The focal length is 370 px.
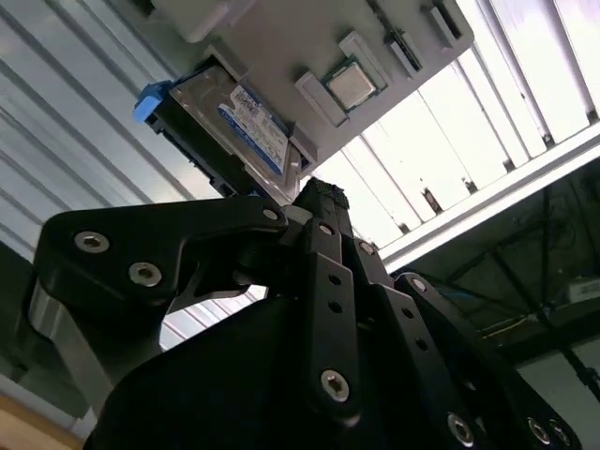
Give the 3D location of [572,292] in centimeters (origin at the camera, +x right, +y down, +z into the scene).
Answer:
(108.3, 27.7, 145.2)

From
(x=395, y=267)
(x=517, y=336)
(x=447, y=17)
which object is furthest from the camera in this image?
(x=517, y=336)

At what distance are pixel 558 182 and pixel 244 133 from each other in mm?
1385

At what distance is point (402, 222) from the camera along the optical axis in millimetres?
403

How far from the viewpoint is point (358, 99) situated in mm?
323

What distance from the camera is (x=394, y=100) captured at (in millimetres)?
330

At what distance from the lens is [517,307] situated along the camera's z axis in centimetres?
147.4

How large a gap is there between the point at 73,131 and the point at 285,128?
21.0cm

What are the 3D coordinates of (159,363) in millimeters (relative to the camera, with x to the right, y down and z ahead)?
(-24, 24, 64)

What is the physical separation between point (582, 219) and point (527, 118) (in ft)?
4.19

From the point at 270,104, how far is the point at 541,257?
143.3cm

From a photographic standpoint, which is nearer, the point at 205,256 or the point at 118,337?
the point at 118,337

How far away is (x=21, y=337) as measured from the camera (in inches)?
3.33

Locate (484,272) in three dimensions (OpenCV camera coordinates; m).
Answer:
(0.720, 0.195, 1.434)

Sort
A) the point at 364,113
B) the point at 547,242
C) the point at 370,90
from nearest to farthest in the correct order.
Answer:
the point at 370,90 → the point at 364,113 → the point at 547,242

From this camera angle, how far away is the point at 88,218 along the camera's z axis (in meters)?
0.08

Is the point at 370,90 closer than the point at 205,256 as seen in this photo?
No

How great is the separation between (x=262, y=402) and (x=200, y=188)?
34.3 cm

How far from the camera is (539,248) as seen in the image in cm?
137.2

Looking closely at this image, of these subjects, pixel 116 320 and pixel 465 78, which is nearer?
pixel 116 320

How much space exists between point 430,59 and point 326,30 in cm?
9.1

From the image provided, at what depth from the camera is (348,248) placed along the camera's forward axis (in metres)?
0.13

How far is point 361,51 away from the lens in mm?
302
